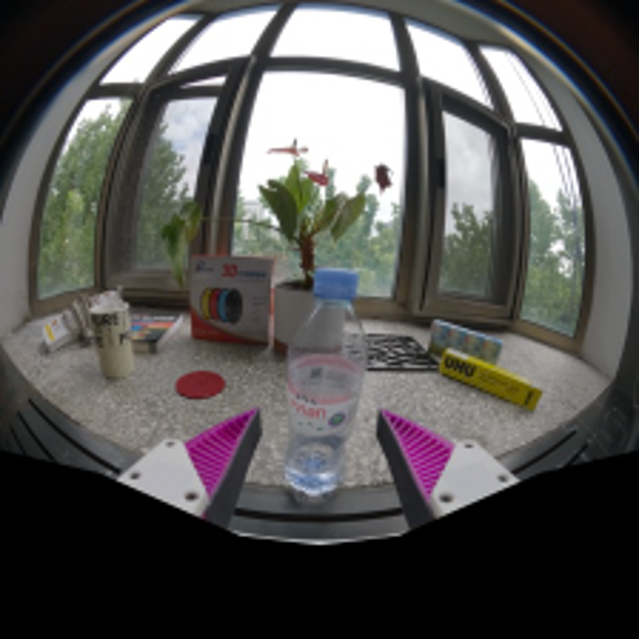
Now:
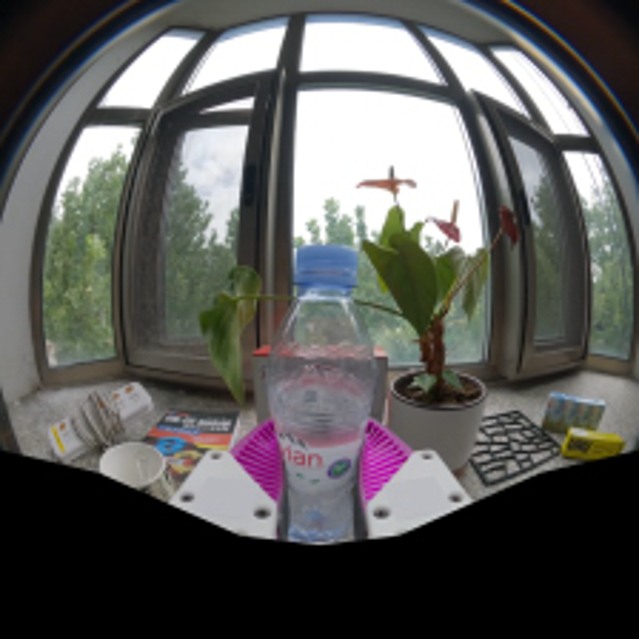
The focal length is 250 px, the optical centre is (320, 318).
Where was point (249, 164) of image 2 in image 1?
[211, 132]
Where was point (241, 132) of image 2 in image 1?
[211, 104]
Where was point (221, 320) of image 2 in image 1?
[174, 232]
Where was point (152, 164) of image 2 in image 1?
[139, 128]
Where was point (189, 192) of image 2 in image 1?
[165, 151]
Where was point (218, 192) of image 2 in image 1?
[187, 152]
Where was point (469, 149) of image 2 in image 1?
[403, 125]
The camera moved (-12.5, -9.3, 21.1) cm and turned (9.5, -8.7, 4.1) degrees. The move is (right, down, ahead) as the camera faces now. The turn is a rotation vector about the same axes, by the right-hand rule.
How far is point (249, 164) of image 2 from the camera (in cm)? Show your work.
Match in image 1: (211, 132)
Lens distortion: too large to triangulate
Depth by eye: about 55.8 cm
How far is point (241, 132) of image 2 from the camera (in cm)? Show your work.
Match in image 1: (211, 104)
Lens distortion: too large to triangulate
Depth by eye: about 62.7 cm
